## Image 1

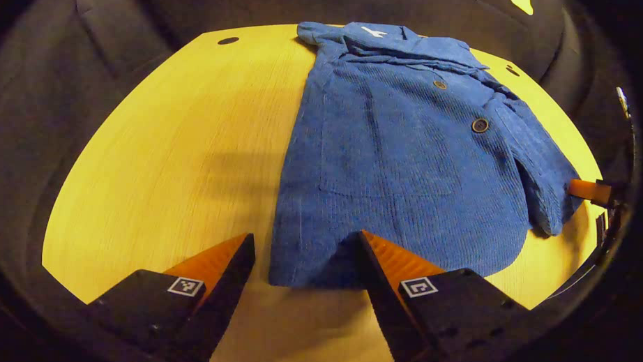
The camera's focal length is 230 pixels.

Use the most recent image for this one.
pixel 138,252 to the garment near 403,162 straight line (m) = 0.271
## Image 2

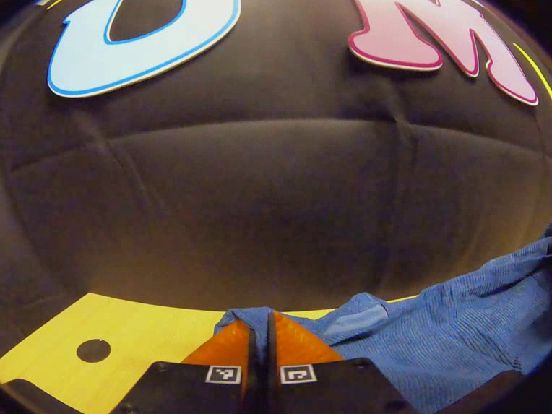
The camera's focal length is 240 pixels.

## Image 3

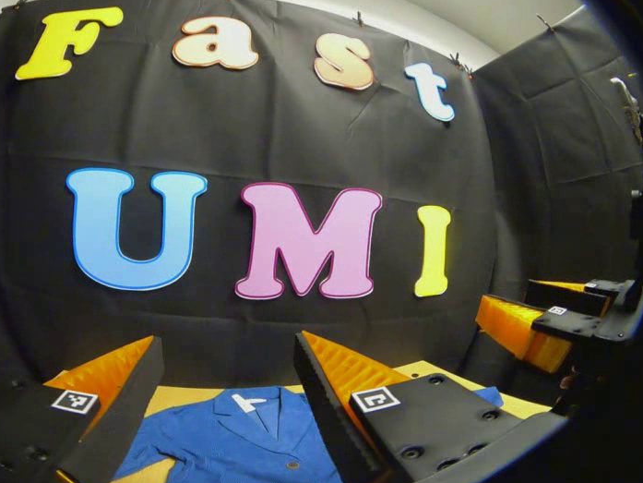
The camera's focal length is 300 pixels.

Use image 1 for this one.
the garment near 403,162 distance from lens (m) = 0.204
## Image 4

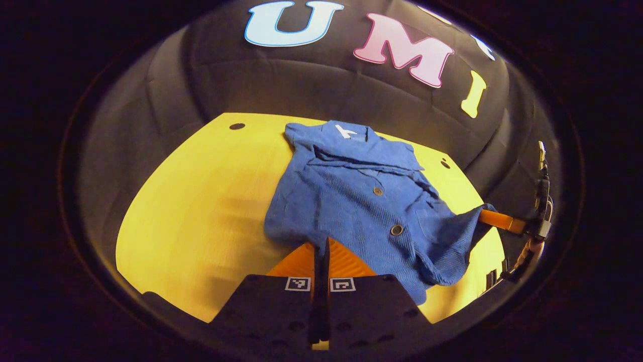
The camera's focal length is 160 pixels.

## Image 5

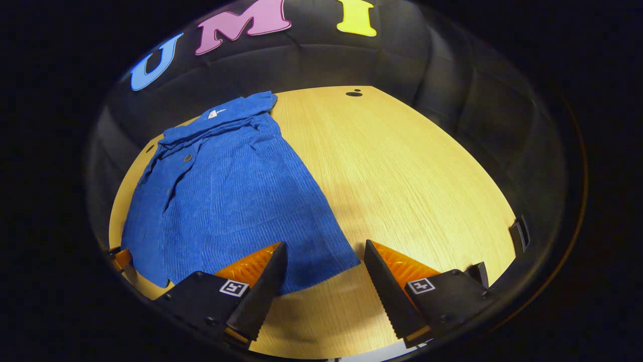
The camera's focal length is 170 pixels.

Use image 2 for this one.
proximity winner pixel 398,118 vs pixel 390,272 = pixel 398,118
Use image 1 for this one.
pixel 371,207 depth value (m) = 0.180
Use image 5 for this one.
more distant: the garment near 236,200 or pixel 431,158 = pixel 431,158
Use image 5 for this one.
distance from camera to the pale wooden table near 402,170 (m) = 0.201
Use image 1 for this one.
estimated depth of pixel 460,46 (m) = 0.353
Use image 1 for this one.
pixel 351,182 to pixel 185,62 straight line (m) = 0.452
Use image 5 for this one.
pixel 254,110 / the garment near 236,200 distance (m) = 0.263
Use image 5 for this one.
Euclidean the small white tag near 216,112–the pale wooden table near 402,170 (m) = 0.593
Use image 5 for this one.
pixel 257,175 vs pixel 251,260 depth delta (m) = 0.098
